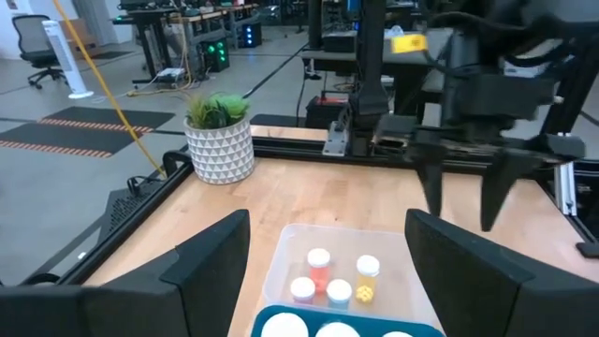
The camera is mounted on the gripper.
Q: If the aim is to nudge the white cap at (369, 265) so it ends up further from the potted plant, should the gripper contact the white cap at (369, 265) on its left or right side from the camera's perspective?
A: Left.
Q: Suppose a cable pulls the white cap at (369, 265) and the potted plant toward the lens at the same speed. Does the potted plant arrive first?
A: No.
Q: After turning the printed photo 180 degrees, which side of the potted plant is the white cap at (369, 265) on, right or left?
A: Left.
Q: If the two were slid sideways, each keeping its distance from the camera, until they overlapped in the picture, which of the white cap at (369, 265) or the potted plant would be on top?
A: The white cap.
